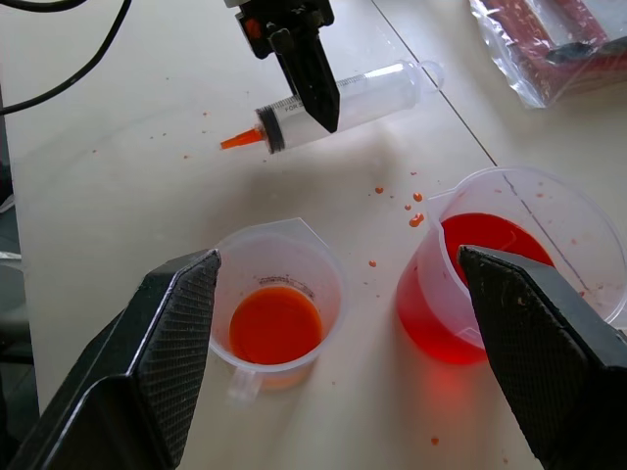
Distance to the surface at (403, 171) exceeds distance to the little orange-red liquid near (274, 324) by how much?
About 77 millimetres
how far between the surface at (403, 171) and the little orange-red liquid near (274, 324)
About 170 millimetres
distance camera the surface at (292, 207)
About 311 millimetres
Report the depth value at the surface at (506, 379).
About 79 millimetres
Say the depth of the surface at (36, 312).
About 264 millimetres
